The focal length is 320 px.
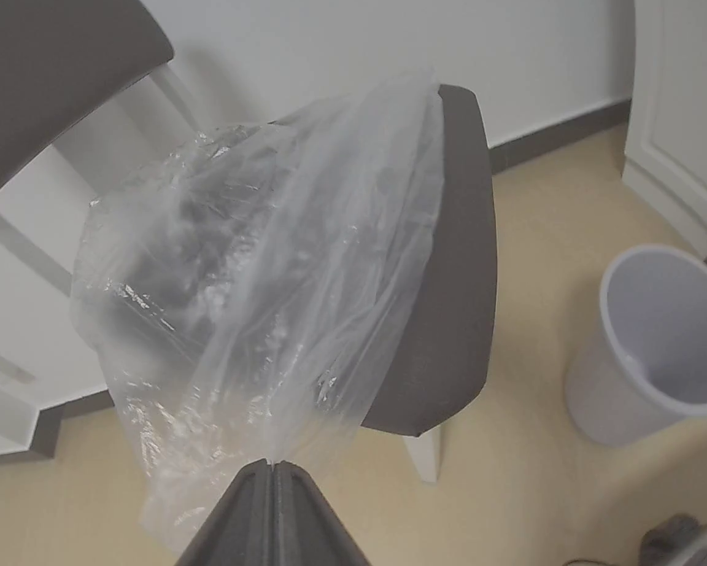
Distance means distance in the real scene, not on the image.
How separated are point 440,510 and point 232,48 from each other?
0.879 metres

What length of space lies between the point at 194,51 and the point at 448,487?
88.2cm

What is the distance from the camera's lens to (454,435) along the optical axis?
20.38 inches

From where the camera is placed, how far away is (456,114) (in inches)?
11.81

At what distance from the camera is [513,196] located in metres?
0.834

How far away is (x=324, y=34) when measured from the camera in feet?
1.743

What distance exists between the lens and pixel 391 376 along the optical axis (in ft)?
0.490

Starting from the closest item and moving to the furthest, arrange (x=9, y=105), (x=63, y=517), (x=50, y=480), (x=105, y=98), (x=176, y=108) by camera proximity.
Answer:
(x=9, y=105) < (x=105, y=98) < (x=176, y=108) < (x=63, y=517) < (x=50, y=480)

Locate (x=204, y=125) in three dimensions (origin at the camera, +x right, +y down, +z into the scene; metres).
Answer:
(-0.226, -0.258, 0.442)

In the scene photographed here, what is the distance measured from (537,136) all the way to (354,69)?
581mm

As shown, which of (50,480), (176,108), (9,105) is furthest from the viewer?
(50,480)

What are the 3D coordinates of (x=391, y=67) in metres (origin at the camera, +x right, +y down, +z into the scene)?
(0.101, -0.452, 0.617)

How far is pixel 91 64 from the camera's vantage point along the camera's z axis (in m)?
0.248

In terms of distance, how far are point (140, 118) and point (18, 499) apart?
1256mm

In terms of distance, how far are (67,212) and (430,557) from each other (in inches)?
29.70

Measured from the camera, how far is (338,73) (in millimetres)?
595

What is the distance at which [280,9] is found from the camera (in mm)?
473

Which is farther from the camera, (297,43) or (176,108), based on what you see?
(297,43)

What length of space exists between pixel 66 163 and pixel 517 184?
1002 millimetres

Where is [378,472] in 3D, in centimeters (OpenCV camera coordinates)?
(5.6, 32.2, 50.4)

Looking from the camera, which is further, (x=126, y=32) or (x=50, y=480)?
(x=50, y=480)

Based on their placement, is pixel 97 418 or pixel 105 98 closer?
pixel 105 98

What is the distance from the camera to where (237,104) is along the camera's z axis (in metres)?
0.569
